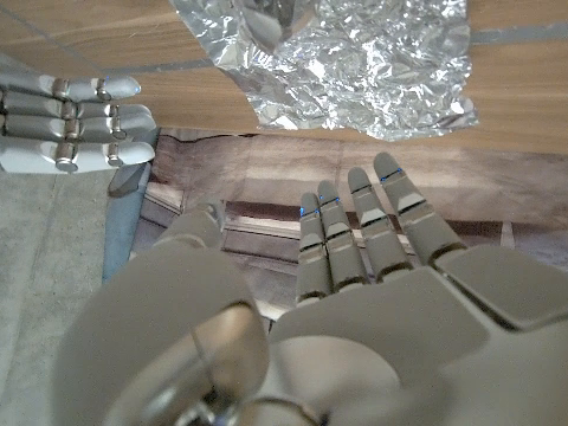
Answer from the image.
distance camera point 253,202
674mm

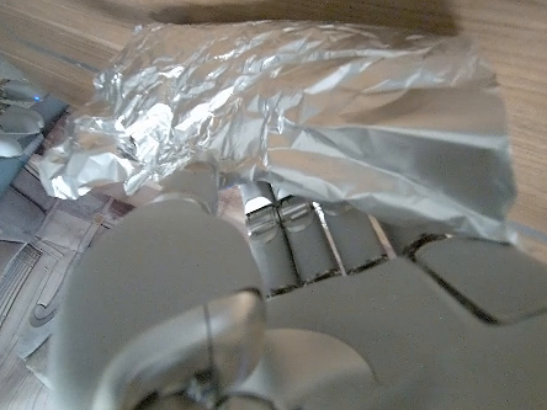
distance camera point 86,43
433mm

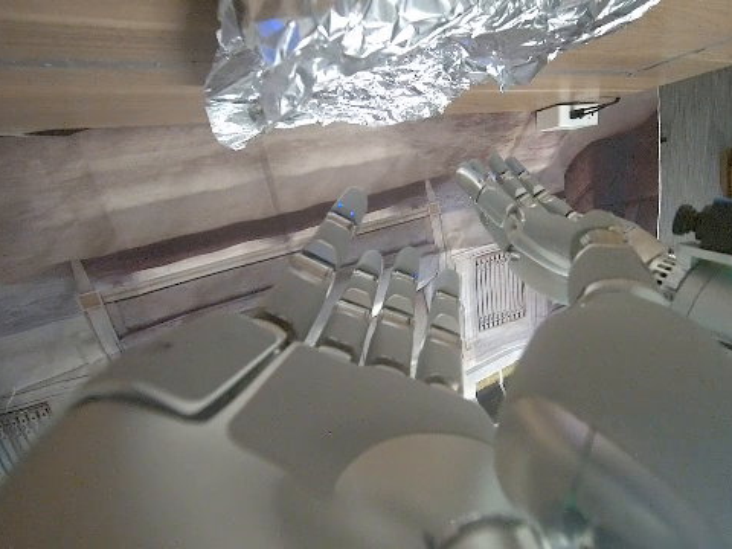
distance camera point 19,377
592mm

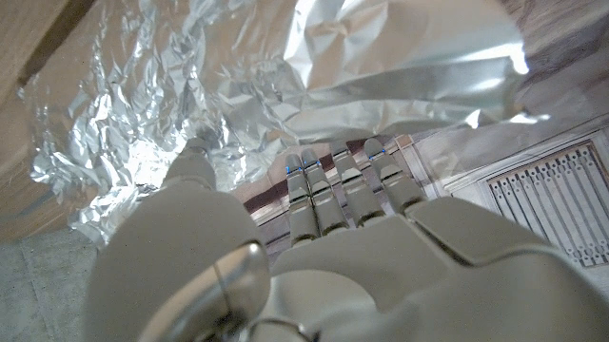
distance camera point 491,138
372mm

